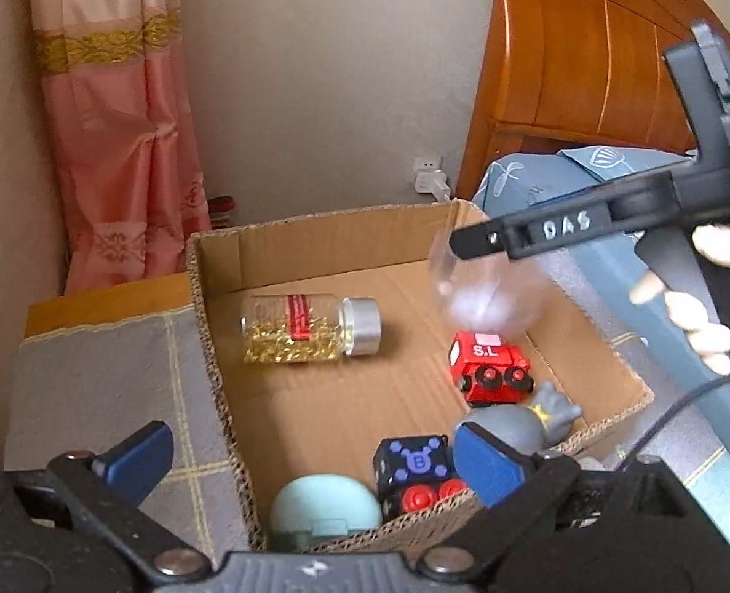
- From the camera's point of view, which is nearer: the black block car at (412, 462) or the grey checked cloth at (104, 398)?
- Should be the black block car.
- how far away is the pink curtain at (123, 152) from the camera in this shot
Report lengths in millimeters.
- The depth is 599 mm.
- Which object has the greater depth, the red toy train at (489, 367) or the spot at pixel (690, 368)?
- The spot at pixel (690, 368) is farther.
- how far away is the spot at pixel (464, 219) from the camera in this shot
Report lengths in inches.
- Around 16.4 in.
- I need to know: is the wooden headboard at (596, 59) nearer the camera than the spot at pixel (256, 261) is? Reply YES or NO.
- NO
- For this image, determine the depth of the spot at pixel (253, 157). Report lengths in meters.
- 1.018 m from the camera.
